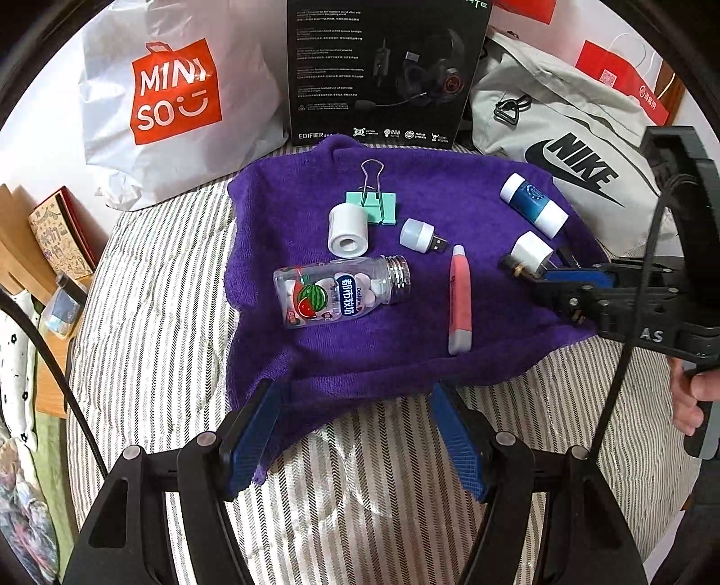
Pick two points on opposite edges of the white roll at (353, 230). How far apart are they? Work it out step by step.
Actual size ≈ 2.7 cm
Endpoints: (329, 230), (367, 230)
Size in the image = 367 − 329 = 38 px
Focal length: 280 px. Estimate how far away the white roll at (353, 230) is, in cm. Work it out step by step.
Distance = focal length × actual size / size in the image = 280 × 2.7 / 38 = 19.9 cm
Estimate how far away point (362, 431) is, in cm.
15.5
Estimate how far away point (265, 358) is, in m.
0.137
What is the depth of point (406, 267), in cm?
16.7
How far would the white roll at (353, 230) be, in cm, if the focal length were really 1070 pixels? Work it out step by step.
Distance = focal length × actual size / size in the image = 1070 × 2.7 / 38 = 76.0 cm
